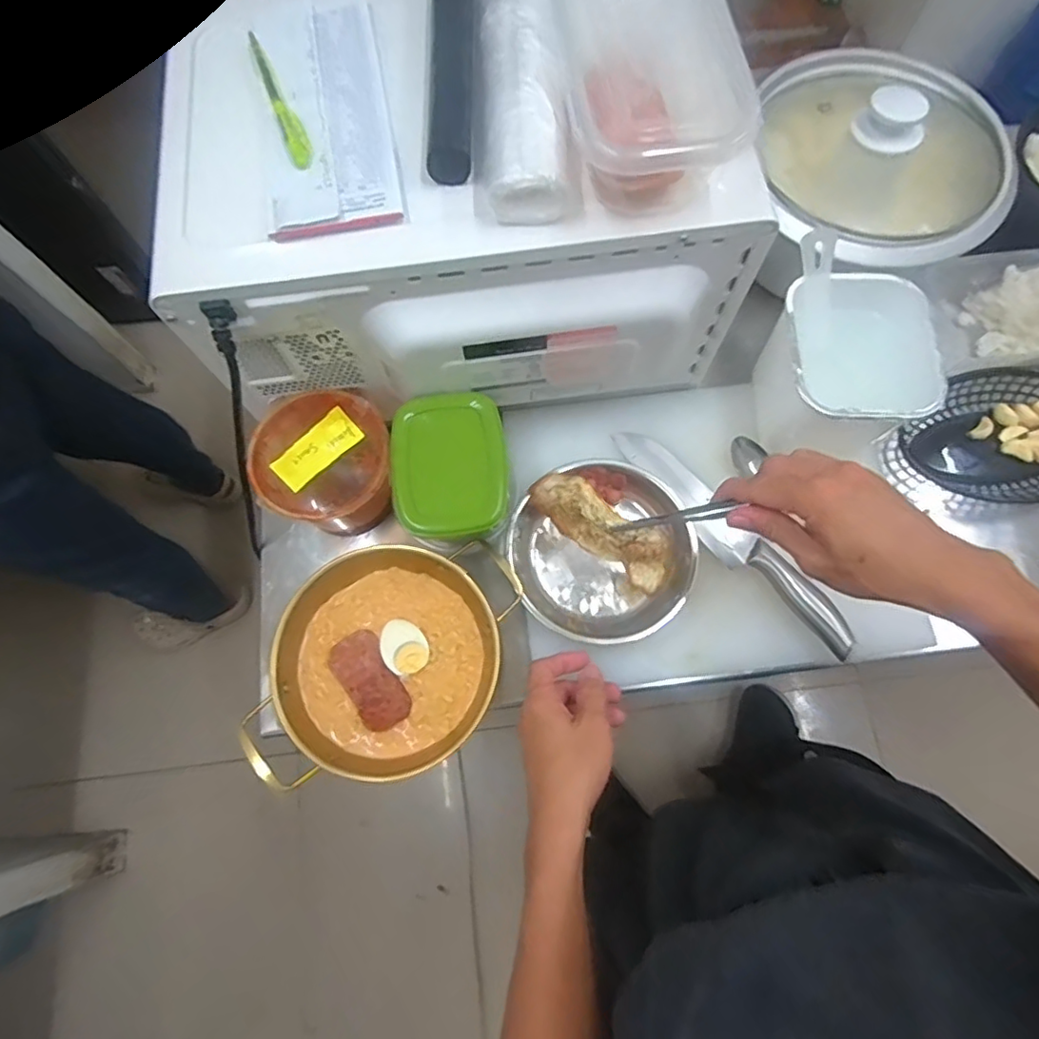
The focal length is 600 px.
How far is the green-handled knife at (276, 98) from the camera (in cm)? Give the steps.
Edges: (254, 32), (303, 170)
True size across the view ≈ 10.3 cm
Apparent size = √((303 - 254)² + (170 - 32)²) = 146 px
Distance = focal length · true size / apparent size = 600 · 10.3 / 146 = 42.3 cm
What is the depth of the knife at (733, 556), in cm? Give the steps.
Edges: (615, 434), (852, 651)
True size across the view ≈ 29.1 cm
Apparent size = √((852 - 615)² + (651 - 434)²) = 321 px
Distance = focal length · true size / apparent size = 600 · 29.1 / 321 = 54.4 cm
